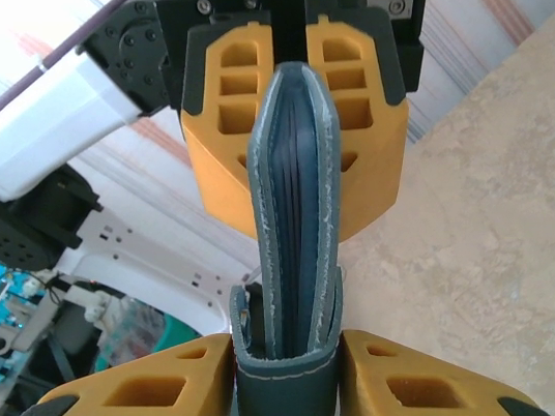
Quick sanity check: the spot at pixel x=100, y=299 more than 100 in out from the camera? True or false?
False.
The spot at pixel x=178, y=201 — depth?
Seen from the camera, the spot at pixel x=178, y=201 lies at a depth of 30.4 in.
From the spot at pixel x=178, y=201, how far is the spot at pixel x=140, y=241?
The 3D distance between the spot at pixel x=178, y=201 and the spot at pixel x=140, y=241 comes to 13.8 in.
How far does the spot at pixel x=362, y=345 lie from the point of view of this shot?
The camera sees the spot at pixel x=362, y=345 at a depth of 3.3 in.
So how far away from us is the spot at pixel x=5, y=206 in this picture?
From the lens, the spot at pixel x=5, y=206 is about 13.6 in away.
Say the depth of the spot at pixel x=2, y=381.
The estimated depth of the spot at pixel x=2, y=381 from the camera is 118.2 in.
